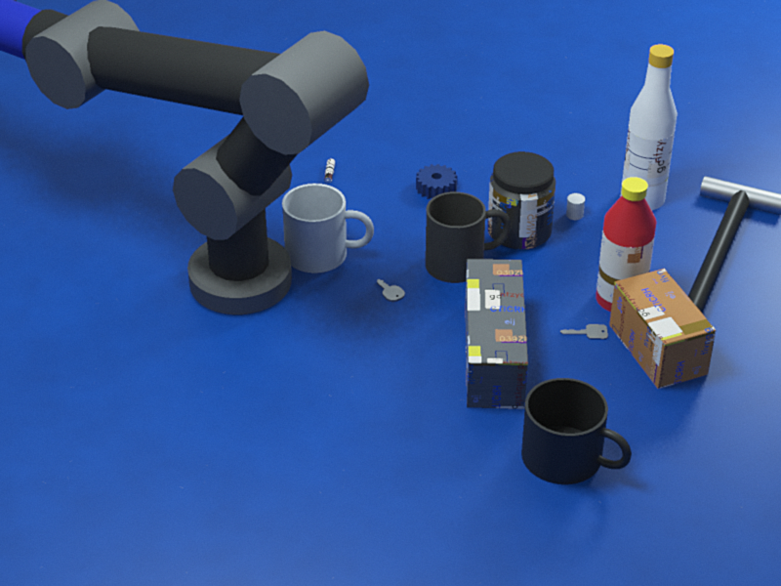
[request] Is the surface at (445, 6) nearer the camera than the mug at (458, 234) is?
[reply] No.
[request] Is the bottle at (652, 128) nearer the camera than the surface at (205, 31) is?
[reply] Yes.
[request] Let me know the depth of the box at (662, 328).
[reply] Approx. 1.8 m.
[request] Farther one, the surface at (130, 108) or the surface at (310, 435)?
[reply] The surface at (130, 108).
